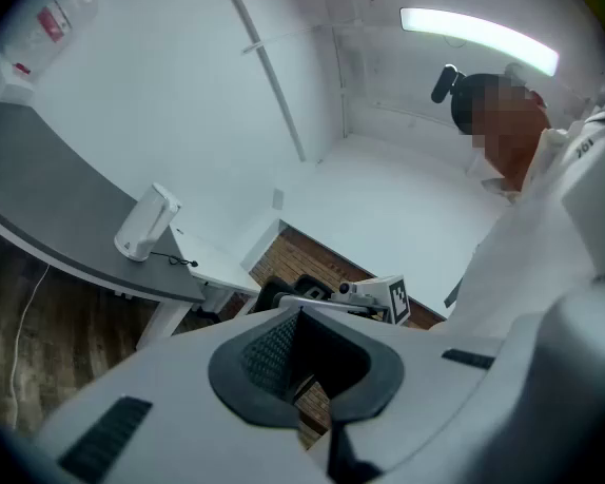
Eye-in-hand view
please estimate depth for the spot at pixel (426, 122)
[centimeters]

Roughly 122.6 centimeters

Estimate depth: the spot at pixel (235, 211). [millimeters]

Roughly 1409 millimeters

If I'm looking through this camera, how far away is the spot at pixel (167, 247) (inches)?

Roughly 26.4 inches

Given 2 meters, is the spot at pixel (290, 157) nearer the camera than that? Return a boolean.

True

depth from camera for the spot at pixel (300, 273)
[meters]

Roughly 1.589 meters

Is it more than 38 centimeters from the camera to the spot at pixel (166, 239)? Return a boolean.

True

